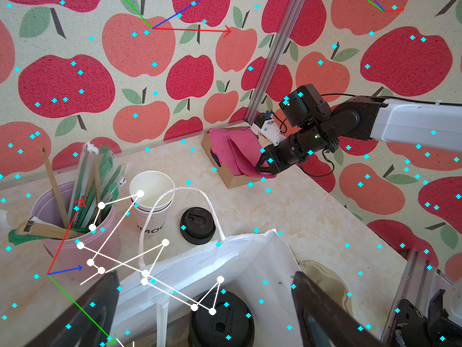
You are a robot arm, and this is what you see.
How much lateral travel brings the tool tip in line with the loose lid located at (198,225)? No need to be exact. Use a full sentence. The side-to-side move that centers the gripper on the loose lid located at (198,225) is 1 cm left.
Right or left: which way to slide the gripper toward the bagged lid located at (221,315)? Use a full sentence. The lateral correction needed for the bagged lid located at (221,315) is to the right.
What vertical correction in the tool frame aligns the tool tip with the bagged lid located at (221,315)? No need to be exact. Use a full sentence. In the end effector frame, the vertical misalignment between the approach axis and the bagged lid located at (221,315) is 20 cm down.
